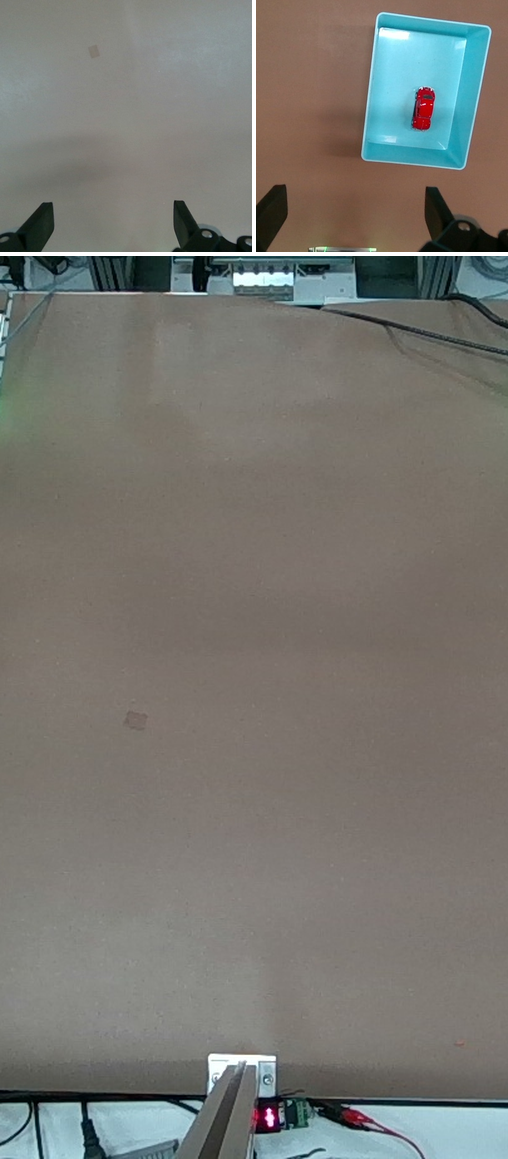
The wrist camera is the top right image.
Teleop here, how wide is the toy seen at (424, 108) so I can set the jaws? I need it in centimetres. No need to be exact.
I'd put it at 5 centimetres.
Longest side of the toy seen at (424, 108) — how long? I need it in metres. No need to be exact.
0.11 metres end to end.
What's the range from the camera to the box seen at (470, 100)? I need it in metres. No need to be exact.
0.53 metres or so.
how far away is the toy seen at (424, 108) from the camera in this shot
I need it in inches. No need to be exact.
Somewhere near 23 inches.
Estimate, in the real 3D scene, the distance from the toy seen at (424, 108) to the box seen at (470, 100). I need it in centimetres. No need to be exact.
Best guess: 11 centimetres.
